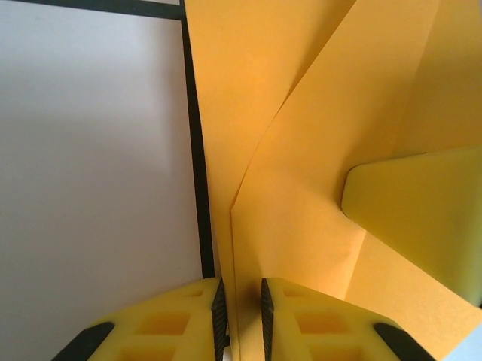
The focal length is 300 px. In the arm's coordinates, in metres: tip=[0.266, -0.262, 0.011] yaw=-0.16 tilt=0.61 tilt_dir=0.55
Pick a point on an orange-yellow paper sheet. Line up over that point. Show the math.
Orange-yellow paper sheet: at (335, 124)
Going straight down, the gripper lands at: (242, 289)
Gap right in the image ≈ 0.032 m
Gap up in the image ≈ 0.053 m
Image right, in the arm's axes = (cos(yaw), sin(yaw)) = (cos(-0.16), sin(-0.16)) = (0.987, -0.159)
Image up, in the arm's axes = (-sin(yaw), cos(yaw)) = (0.159, 0.987)
Move = gap right × image right + gap up × image up = 0.032 × (0.987, -0.159) + 0.053 × (0.159, 0.987) = (0.040, 0.047) m
Goal = tip + move = (0.266, -0.262) + (0.040, 0.047) = (0.306, -0.215) m
Distance to move = √(0.040² + 0.047²) = 0.062 m
Lined up before moving (within 0.02 m)? 0.062 ≥ 0.02, so no
